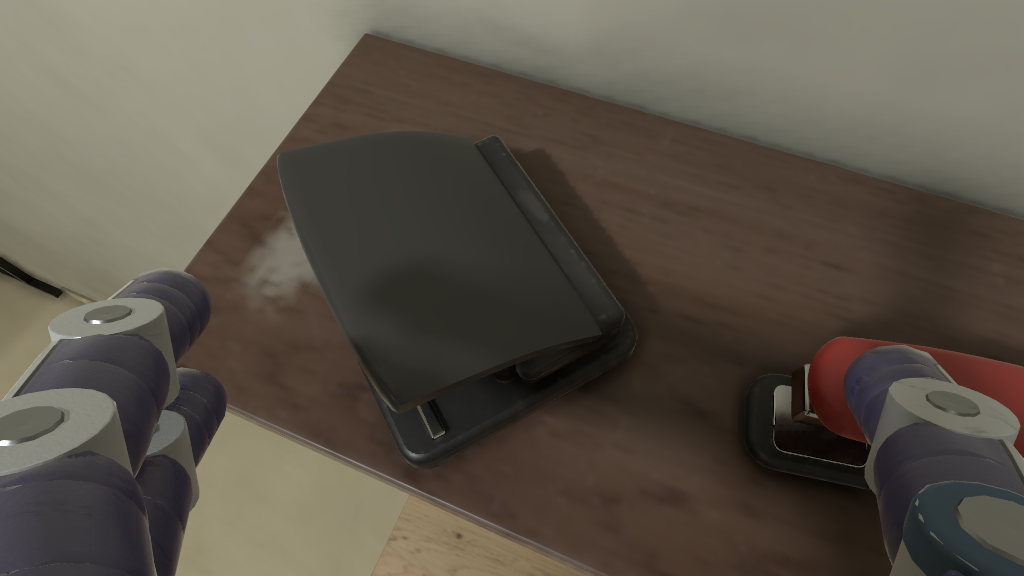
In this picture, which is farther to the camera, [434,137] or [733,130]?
[733,130]

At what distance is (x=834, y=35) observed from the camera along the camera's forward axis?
243mm

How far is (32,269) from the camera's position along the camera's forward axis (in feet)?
6.01

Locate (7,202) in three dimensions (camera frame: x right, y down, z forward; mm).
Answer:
(-975, -165, 1154)

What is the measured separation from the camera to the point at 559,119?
313 millimetres

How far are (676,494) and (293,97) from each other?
1.249ft

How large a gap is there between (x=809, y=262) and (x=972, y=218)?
0.08 m

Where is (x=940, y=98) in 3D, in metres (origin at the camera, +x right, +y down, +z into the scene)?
(0.178, -0.079, 0.248)

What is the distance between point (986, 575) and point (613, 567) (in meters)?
0.16

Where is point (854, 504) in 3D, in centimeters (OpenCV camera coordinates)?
(12.7, 8.0, 22.2)

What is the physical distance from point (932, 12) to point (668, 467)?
0.645 feet

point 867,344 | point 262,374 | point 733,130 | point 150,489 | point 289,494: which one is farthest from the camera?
point 289,494

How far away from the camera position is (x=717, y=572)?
21.3cm

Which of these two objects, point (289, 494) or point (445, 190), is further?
point (289, 494)

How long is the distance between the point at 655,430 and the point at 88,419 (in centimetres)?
20.2

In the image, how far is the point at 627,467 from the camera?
23.0cm

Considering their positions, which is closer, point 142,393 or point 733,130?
point 142,393

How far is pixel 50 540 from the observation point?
0.05 meters

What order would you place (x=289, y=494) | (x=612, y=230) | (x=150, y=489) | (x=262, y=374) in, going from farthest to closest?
(x=289, y=494)
(x=612, y=230)
(x=262, y=374)
(x=150, y=489)

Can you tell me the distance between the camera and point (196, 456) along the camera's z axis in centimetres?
11.5

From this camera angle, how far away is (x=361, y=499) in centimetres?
163.6

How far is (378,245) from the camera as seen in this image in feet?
0.65

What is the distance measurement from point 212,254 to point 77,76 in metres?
0.43
